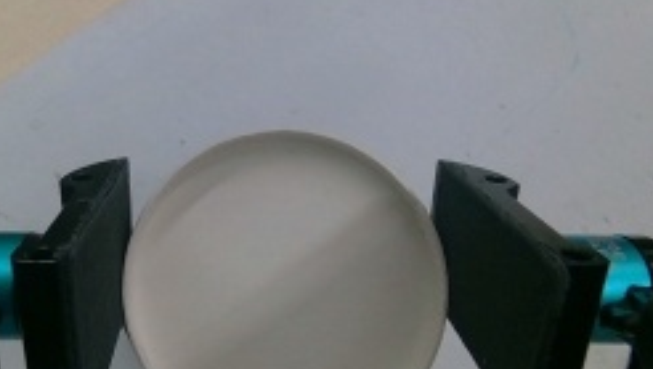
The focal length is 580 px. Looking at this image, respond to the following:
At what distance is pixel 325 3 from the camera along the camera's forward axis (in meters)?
0.355

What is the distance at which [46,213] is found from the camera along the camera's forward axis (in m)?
0.291

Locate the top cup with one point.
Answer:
[282,306]

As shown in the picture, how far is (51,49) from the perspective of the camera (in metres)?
0.312

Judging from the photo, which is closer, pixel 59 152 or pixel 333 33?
pixel 59 152

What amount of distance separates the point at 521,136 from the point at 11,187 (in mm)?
293

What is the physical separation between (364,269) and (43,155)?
0.263 metres

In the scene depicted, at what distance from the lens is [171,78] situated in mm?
324

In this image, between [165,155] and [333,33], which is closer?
[165,155]

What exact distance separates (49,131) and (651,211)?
35.0cm

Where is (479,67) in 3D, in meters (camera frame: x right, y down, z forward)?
(0.089, -0.070, 0.366)

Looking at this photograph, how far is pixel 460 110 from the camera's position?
35.7 centimetres

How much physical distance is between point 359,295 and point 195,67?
26.5cm

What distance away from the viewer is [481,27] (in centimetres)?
37.3

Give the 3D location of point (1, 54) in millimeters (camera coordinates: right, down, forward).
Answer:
(-196, -80, 323)

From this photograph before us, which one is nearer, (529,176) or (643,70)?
(529,176)

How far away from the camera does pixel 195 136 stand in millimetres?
319

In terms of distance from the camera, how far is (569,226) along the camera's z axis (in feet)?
1.163
